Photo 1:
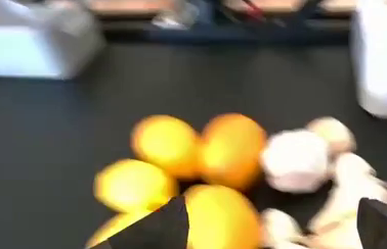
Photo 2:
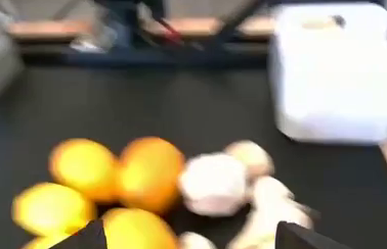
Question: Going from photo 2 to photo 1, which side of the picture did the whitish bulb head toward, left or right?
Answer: right

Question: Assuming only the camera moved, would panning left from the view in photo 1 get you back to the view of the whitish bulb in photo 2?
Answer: no

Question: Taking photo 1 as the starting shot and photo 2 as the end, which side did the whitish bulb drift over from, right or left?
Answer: right

